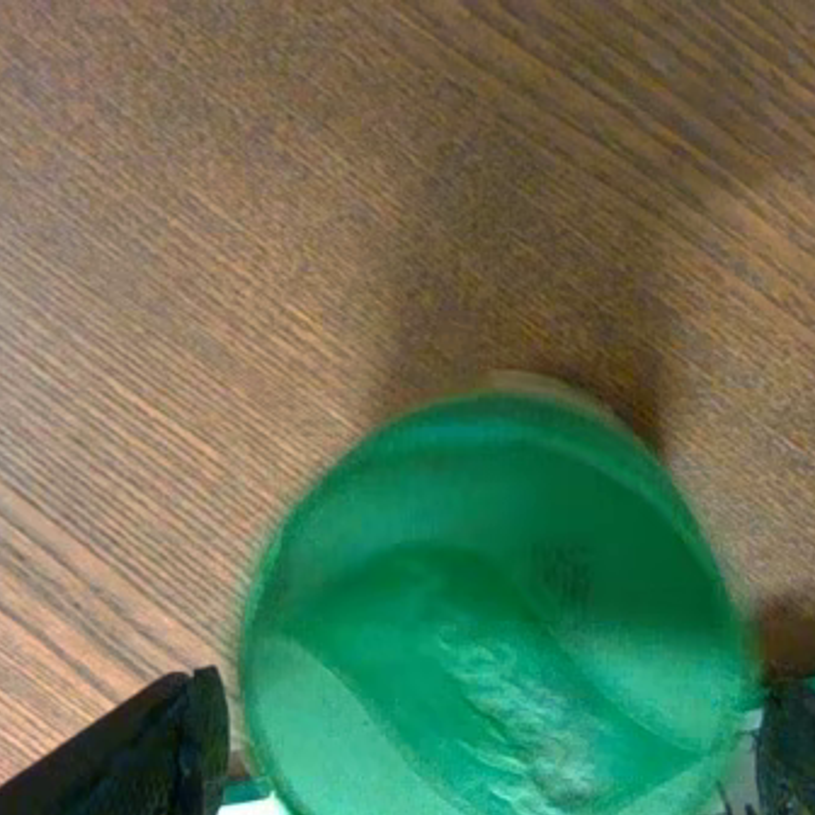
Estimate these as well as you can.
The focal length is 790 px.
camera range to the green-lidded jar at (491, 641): 4 inches
